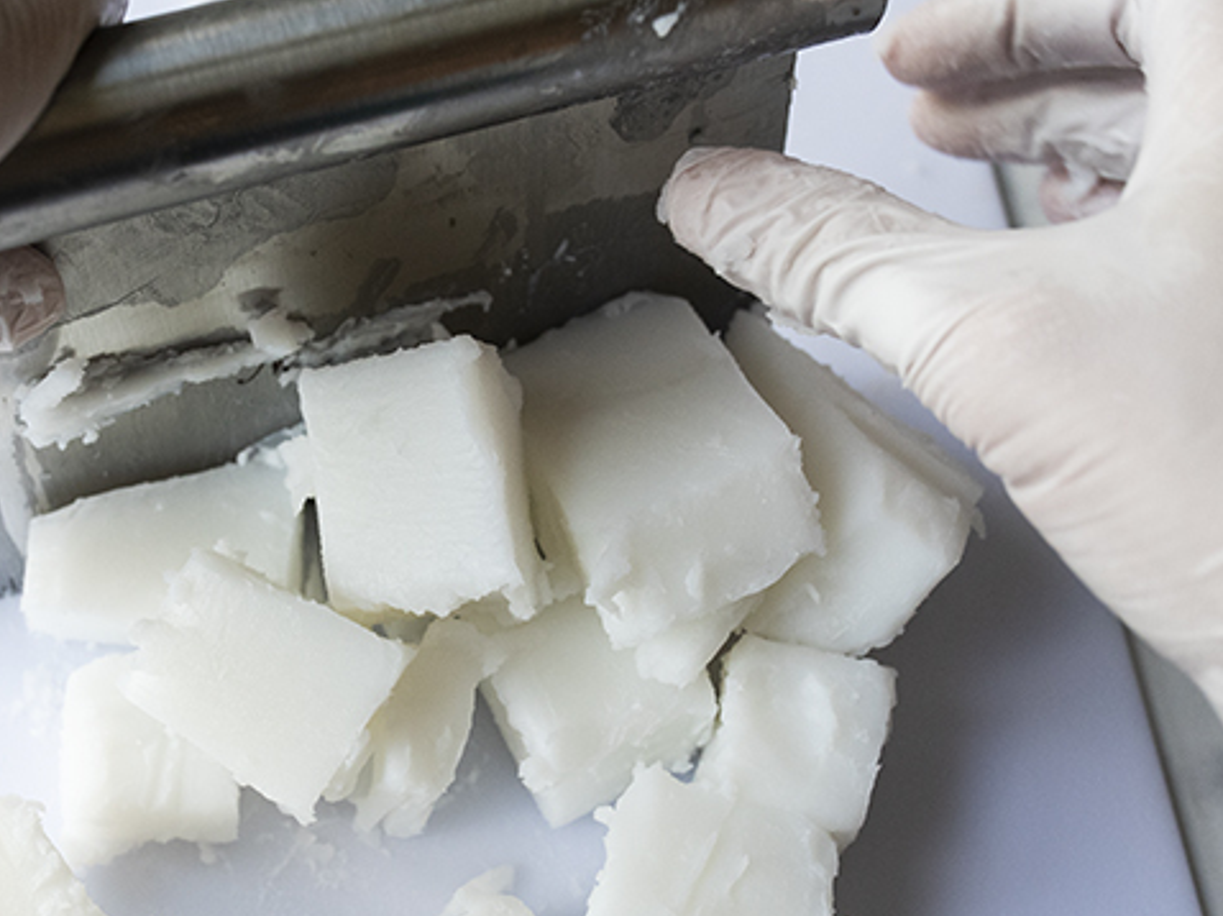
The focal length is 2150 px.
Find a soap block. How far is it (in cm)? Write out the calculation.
Location: (658, 469)
Endpoints: (582, 318), (735, 623)
Size in the image = sqrt((735 - 582)^2 + (623 - 318)^2) = 341 px
Physical size ≈ 5.1 cm
Depth = focal length * physical size / size in the image = 2150 * 5.1 / 341 = 32.2 cm
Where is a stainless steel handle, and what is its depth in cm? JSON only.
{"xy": [431, 55], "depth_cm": 28.5}
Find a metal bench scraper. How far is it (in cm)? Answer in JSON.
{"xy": [362, 185], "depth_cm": 30.5}
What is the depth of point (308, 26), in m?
0.284
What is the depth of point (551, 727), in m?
0.325
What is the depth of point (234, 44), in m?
0.282
